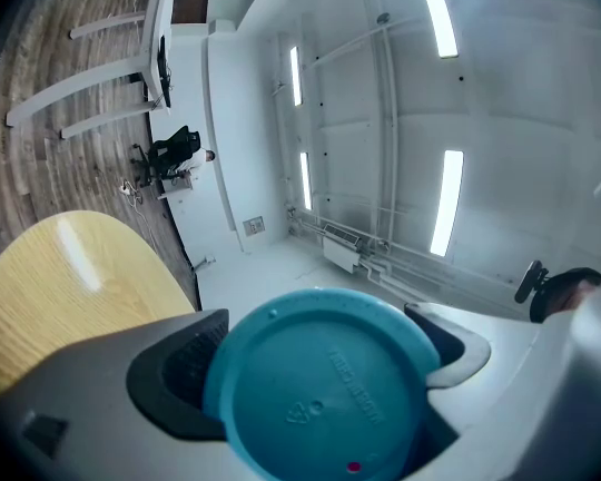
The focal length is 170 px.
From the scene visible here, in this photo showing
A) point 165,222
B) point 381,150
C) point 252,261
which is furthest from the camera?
point 252,261

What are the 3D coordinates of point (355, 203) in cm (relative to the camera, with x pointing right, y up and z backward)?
(144.5, 97.8, -418.1)

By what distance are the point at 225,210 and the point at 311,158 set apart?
3195 mm

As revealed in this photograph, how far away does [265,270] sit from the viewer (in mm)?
5157

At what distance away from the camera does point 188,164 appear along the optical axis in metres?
3.369

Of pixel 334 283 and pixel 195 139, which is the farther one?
pixel 334 283

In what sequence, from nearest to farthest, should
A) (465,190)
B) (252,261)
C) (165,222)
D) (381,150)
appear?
(465,190) → (381,150) → (165,222) → (252,261)

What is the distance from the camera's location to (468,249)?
7.651ft

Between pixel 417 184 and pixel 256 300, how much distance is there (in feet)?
14.739

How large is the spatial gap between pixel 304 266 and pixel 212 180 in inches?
150.88

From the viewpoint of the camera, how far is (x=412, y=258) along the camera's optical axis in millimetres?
3369

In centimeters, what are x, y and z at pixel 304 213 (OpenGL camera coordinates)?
(13.0, 96.1, -585.2)

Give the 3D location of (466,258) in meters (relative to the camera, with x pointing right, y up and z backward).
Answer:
(3.219, -0.440, -2.389)

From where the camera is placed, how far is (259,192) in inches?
219.50

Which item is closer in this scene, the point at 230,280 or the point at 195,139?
the point at 195,139

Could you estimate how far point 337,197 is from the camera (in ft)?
15.289

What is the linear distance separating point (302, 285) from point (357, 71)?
17.454 ft

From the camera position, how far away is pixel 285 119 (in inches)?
176.21

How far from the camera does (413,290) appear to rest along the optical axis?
278.6cm

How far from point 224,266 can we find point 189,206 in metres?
2.237

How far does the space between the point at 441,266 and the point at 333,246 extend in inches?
106.09

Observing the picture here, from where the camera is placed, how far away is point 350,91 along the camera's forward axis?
288.1 cm
